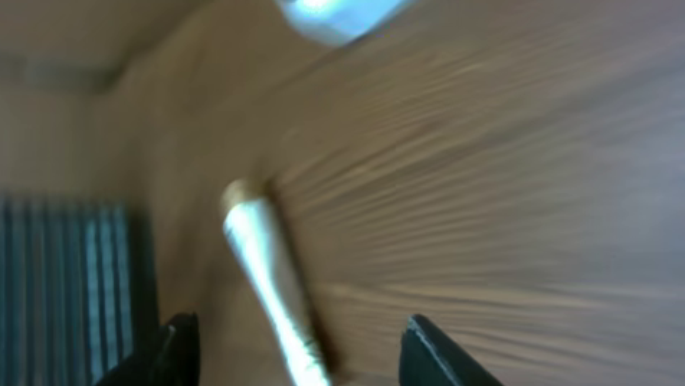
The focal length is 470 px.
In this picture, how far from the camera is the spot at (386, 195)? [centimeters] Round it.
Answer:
About 39 cm from the camera.
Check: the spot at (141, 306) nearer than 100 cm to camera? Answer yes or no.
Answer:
Yes
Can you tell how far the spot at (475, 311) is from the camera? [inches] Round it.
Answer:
Somewhere near 13 in.
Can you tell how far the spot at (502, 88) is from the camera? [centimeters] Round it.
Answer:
It's about 32 cm away.
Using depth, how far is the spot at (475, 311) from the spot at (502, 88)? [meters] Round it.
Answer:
About 0.15 m apart.
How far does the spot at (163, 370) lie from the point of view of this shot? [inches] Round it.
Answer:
The spot at (163, 370) sits about 3 in away.
